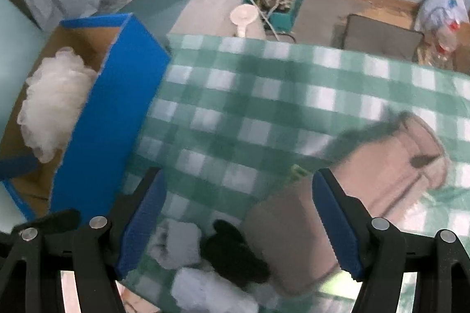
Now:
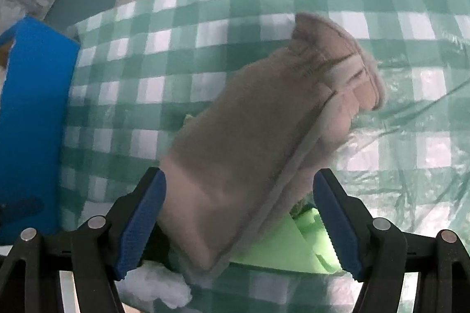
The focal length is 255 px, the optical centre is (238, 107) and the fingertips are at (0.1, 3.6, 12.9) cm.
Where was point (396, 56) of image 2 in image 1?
[450, 152]
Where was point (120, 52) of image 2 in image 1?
[222, 84]
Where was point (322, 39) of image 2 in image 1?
[419, 137]
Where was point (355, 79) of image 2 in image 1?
[432, 169]
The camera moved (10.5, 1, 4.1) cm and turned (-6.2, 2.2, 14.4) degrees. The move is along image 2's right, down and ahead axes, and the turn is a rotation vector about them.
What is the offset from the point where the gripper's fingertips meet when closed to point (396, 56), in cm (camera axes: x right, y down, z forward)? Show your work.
Same point in image 1: (450, 152)
Lens distortion: too large to triangulate
Depth by eye ≈ 18.8 cm
Right of the camera ≈ 13.8 cm
Down from the camera ≈ -4.4 cm
Offset = (right, down, depth) - fingertips = (13.8, -4.4, 18.8) - (0.1, 3.6, 12.9) = (13.7, -8.0, 5.9) cm
Between the fingers? no
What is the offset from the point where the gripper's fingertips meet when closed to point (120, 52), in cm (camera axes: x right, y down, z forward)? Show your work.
Same point in image 1: (222, 84)
Lens distortion: too large to triangulate
Depth by eye ≈ 29.5 cm
Right of the camera ≈ -15.1 cm
Down from the camera ≈ -7.0 cm
Offset = (right, down, depth) - fingertips = (-15.1, -7.0, 29.5) - (0.1, 3.6, 12.9) = (-15.2, -10.6, 16.6) cm
Between the fingers? no
